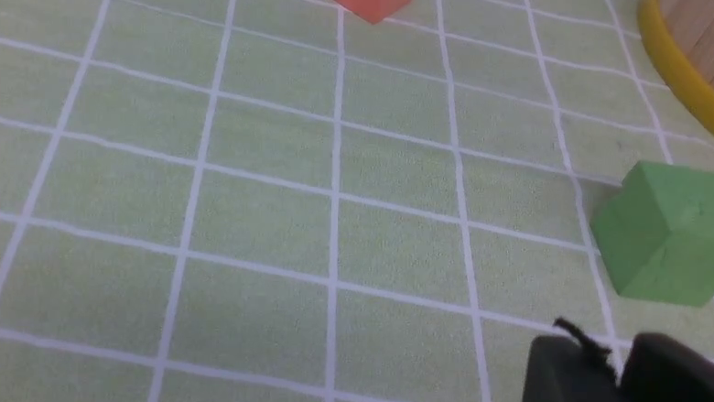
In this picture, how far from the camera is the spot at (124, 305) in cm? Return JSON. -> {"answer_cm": 22.9}
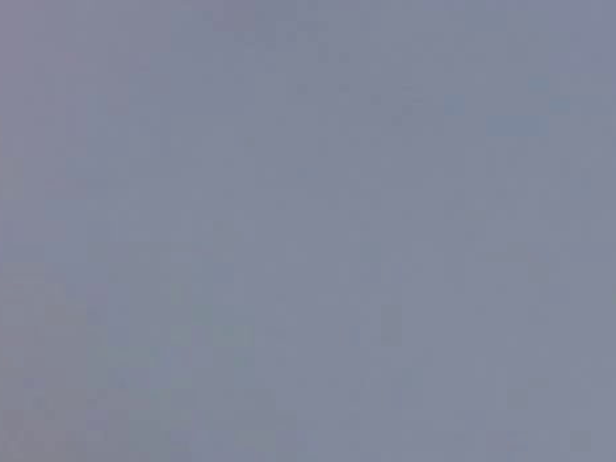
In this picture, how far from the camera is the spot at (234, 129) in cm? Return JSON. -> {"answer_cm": 74.7}
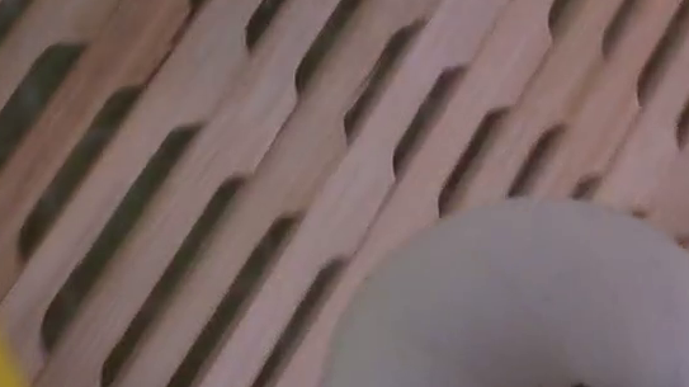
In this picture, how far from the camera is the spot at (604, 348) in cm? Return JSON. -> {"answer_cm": 12.0}
